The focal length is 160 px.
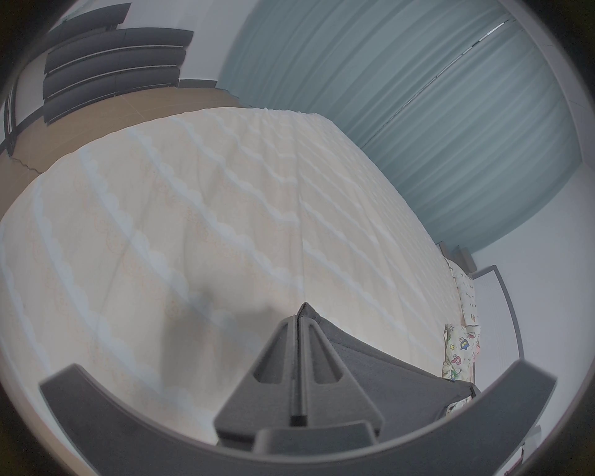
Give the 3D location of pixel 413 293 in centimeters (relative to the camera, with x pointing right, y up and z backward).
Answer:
(32.5, -15.6, -37.6)

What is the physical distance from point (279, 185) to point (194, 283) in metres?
0.20

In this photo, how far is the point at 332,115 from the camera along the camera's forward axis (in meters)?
1.14

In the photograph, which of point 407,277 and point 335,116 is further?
point 335,116

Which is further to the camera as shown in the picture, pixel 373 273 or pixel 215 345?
pixel 373 273

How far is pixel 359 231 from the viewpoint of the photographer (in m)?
0.34

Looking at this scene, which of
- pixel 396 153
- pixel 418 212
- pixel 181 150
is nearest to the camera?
pixel 181 150

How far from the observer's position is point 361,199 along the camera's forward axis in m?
0.44

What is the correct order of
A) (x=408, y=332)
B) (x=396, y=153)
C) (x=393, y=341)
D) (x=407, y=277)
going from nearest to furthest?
(x=393, y=341)
(x=408, y=332)
(x=407, y=277)
(x=396, y=153)

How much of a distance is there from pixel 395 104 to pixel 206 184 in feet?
4.84

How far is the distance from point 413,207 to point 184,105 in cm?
216.3

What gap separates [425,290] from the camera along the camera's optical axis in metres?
0.45

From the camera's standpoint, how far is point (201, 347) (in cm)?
10.6

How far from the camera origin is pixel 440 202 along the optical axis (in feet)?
3.81

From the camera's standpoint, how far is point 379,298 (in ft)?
0.89

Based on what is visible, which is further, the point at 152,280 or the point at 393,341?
the point at 393,341

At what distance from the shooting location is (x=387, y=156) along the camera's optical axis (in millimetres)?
1157

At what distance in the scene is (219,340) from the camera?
0.384ft

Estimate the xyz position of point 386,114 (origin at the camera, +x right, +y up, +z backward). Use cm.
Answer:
(70.2, 96.7, -96.7)

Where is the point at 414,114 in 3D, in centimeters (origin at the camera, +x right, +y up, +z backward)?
(90.4, 94.7, -87.1)

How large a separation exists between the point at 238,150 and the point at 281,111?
14.75 inches

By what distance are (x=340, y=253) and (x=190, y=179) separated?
0.25 m

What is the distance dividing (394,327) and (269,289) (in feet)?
0.86
